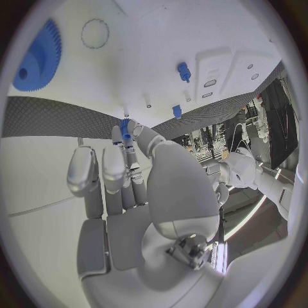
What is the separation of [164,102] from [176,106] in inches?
1.42

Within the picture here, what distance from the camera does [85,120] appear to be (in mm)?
144

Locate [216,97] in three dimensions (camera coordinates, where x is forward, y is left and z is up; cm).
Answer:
(16.4, -16.5, 11.5)

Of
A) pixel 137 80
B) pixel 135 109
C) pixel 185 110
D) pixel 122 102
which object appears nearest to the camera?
pixel 137 80

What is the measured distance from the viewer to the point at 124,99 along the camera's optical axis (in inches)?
5.06

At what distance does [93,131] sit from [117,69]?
0.597ft

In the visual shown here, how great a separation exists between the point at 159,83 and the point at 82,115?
0.477 ft

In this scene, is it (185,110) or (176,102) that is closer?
(176,102)

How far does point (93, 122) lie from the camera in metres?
0.16

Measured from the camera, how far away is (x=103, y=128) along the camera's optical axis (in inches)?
8.19

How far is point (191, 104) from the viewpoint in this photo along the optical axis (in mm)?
195

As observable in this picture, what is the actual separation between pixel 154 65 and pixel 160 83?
0.109ft

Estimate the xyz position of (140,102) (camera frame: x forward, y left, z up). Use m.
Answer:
(0.150, 0.019, 0.077)

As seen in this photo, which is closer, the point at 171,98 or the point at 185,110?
the point at 171,98

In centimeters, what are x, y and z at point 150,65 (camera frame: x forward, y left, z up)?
(8.3, 0.1, 8.4)

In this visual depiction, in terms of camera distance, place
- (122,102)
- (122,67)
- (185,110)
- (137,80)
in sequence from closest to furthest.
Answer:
1. (122,67)
2. (137,80)
3. (122,102)
4. (185,110)

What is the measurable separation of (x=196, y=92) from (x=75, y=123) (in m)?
0.25

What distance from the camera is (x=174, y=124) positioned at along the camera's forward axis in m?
0.34

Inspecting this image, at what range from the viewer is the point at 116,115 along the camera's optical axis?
16.8cm

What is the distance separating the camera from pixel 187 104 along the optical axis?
19.2 centimetres

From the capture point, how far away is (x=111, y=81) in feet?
0.29

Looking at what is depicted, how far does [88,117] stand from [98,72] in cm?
9.7
